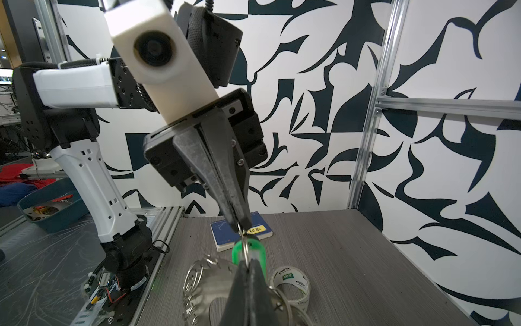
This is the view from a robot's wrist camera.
> For alignment with the tape roll, how should the TCP move sideways and vertically in the tool frame? No need to be exact.
Right by 10 centimeters and down by 34 centimeters.
> how much further forward from fingertips to the tape roll
No need to be exact.
Roughly 23 centimeters.
